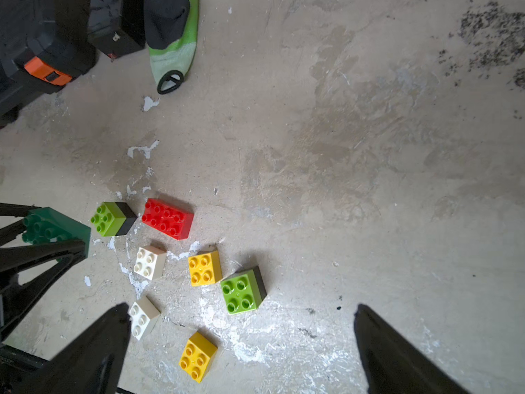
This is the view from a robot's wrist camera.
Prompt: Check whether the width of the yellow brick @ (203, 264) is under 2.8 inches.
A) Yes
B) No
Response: A

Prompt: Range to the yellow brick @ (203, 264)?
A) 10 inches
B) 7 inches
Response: A

